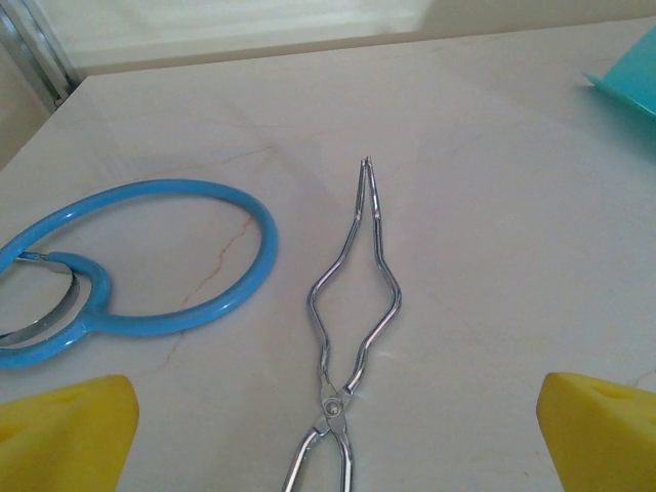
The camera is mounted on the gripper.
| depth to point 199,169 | 27.3 centimetres |
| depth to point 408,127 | 27.9 centimetres |
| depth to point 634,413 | 6.9 centimetres |
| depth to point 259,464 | 14.4 centimetres |
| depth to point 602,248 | 19.3 centimetres |
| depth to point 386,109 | 29.9 centimetres |
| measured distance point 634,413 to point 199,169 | 26.1 centimetres |
